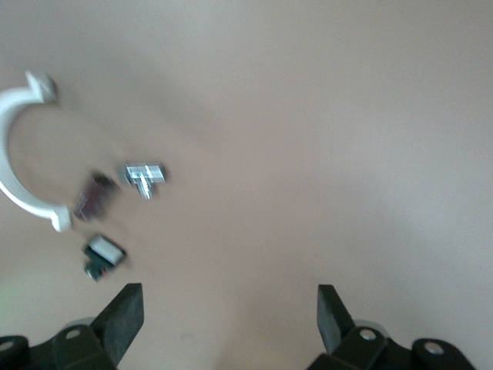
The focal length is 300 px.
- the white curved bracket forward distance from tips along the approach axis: 8.1 inches
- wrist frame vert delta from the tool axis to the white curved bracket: 6.3 inches up
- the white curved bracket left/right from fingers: 9.5 inches to the left
